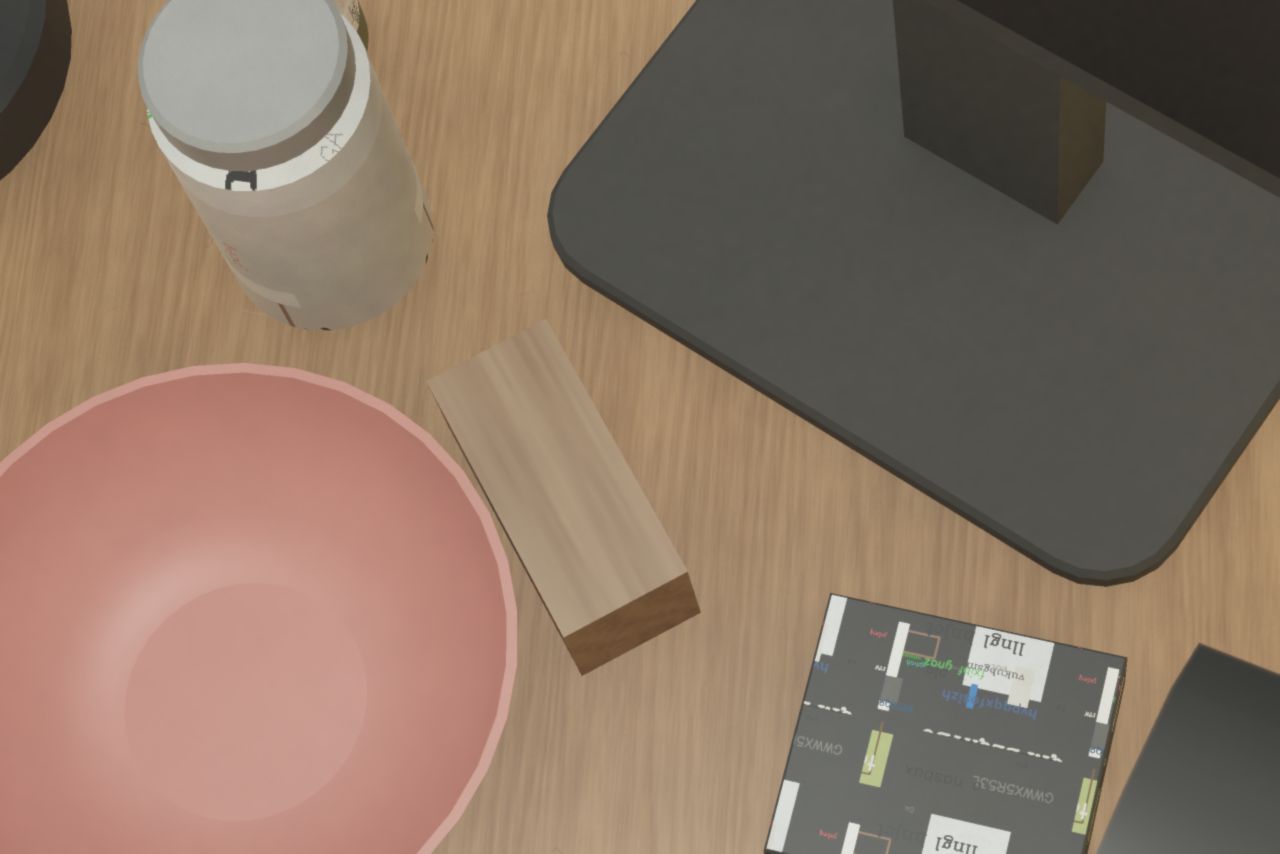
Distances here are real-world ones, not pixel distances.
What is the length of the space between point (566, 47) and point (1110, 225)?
0.600 feet

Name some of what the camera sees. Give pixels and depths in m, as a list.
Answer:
- jar (288, 155): 0.812 m
- bowl (245, 623): 0.878 m

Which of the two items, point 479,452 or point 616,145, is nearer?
point 479,452

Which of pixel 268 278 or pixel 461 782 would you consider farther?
pixel 268 278

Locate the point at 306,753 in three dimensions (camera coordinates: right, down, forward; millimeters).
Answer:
(-96, 94, 860)

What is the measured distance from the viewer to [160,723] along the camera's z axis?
0.869 metres

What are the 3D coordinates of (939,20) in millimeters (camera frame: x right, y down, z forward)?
(83, -112, 821)

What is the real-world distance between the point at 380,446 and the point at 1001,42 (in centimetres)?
21.4

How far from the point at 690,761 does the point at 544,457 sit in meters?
0.096

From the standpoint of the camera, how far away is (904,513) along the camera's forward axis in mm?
870

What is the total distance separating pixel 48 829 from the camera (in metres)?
0.846

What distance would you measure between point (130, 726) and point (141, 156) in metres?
0.190

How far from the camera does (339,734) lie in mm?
861

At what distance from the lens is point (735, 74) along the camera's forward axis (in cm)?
92.0

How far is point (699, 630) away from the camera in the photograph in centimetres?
86.4

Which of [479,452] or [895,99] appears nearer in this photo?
[479,452]

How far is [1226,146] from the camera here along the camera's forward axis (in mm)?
753

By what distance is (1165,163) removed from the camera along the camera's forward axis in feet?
2.922
